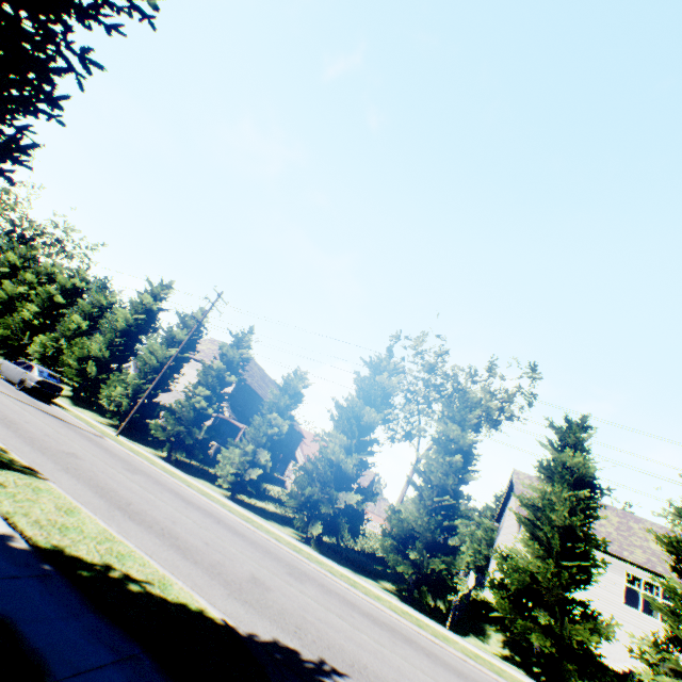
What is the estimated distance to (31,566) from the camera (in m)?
4.41

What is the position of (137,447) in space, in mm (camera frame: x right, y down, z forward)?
(-12716, 6641, 21359)

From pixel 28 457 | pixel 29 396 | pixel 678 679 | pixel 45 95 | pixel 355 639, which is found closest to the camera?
pixel 45 95

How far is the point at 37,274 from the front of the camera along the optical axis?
117 feet

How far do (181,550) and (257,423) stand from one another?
43.8 ft

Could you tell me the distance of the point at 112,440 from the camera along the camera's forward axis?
1852 centimetres

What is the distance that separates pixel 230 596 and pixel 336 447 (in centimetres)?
1150

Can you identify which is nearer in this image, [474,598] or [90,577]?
[90,577]

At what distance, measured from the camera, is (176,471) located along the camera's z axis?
1934 centimetres

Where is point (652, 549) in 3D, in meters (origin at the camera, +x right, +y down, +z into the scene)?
(21.75, 14.54, 23.80)

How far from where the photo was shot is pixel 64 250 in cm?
5444

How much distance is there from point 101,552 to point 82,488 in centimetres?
406

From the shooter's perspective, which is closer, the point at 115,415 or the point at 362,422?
the point at 362,422

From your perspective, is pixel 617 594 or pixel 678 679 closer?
pixel 678 679

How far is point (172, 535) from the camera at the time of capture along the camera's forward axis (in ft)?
28.5

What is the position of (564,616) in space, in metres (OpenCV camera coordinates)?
(9.50, 11.72, 14.51)

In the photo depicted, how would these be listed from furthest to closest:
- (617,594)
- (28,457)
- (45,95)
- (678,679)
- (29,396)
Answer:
(617,594) → (29,396) → (678,679) → (28,457) → (45,95)

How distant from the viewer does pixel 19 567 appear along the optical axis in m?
4.27

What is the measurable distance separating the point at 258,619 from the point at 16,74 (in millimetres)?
9227

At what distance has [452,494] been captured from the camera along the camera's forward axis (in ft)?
56.8

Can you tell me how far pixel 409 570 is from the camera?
1547 centimetres

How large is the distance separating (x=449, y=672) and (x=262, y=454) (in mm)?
13782

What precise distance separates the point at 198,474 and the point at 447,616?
16.7 metres
